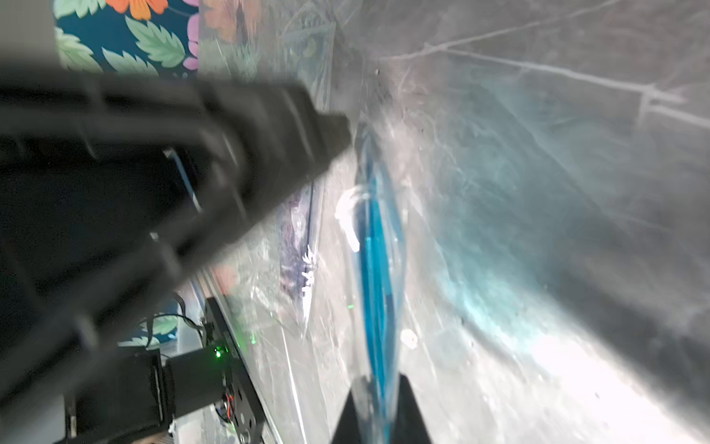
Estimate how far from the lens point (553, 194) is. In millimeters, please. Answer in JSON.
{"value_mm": 108}
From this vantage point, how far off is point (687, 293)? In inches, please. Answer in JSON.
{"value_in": 3.3}
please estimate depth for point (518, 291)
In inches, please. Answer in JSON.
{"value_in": 4.8}
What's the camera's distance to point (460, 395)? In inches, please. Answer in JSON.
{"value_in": 5.7}
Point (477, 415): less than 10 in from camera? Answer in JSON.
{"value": true}
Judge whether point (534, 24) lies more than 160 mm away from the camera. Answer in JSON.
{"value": false}
